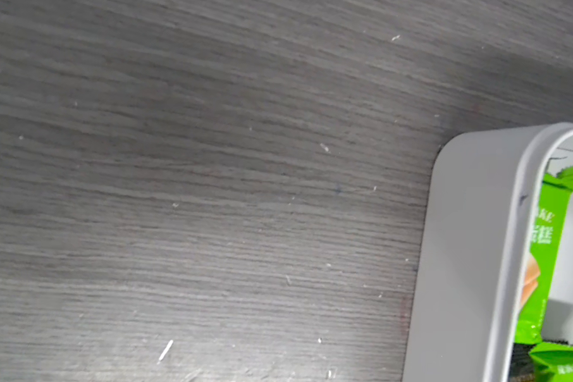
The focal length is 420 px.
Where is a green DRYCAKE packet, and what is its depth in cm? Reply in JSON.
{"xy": [556, 183], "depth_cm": 18.5}
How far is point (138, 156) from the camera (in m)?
0.165
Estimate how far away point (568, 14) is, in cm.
21.7
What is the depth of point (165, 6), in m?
0.161
